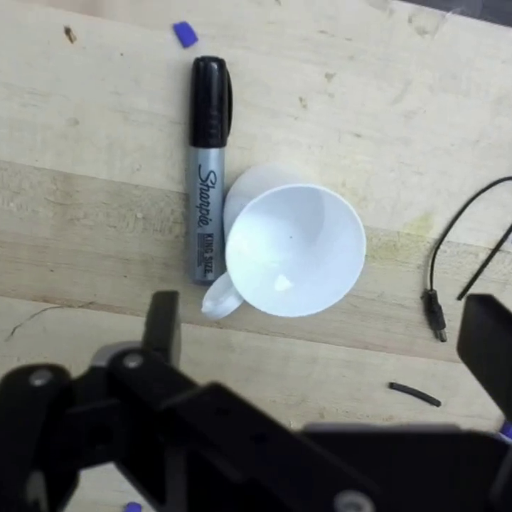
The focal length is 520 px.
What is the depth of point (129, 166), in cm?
32.6
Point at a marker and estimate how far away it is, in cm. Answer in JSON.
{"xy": [206, 178], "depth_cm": 31.0}
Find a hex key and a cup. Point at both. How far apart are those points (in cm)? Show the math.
Hex key: pixel (481, 270), depth ≈ 36.9 cm
Cup: pixel (296, 248), depth ≈ 34.0 cm
Difference across the image ≈ 13.6 cm
Depth difference = 36.9 − 34.0 = 2.9 cm
Straight-line distance = √(difference across the image² + depth difference²) = √(13.6² + 2.9²) = 13.9 cm
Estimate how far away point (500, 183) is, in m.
0.348
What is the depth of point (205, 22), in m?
0.300
